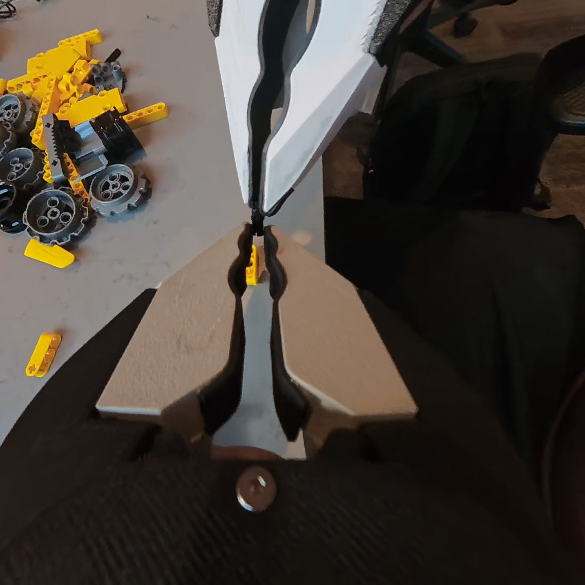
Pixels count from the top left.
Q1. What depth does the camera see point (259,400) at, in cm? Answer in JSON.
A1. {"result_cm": 16.6}

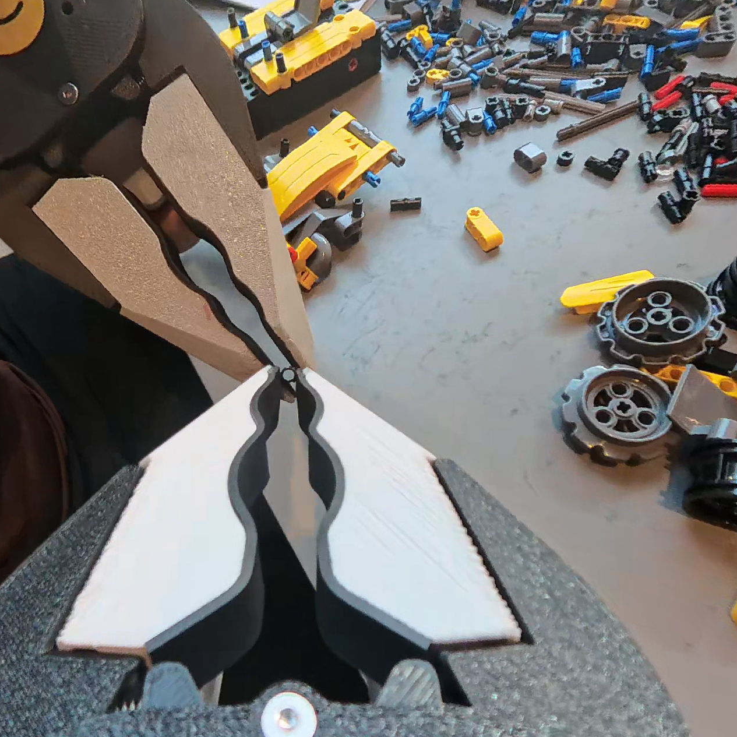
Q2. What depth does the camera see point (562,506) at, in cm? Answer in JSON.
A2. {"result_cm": 18.6}

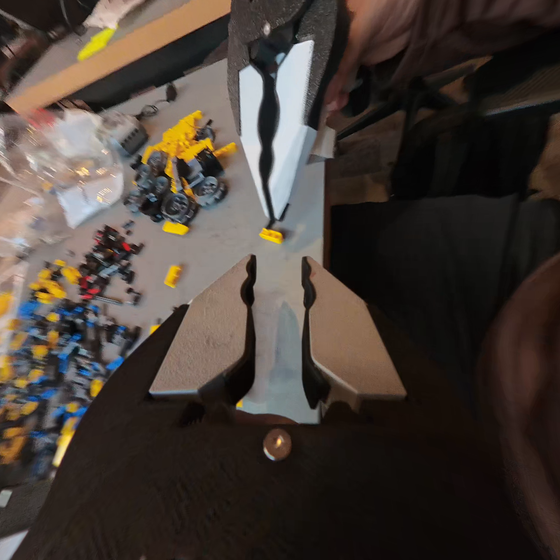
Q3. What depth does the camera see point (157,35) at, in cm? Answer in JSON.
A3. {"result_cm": 40.8}

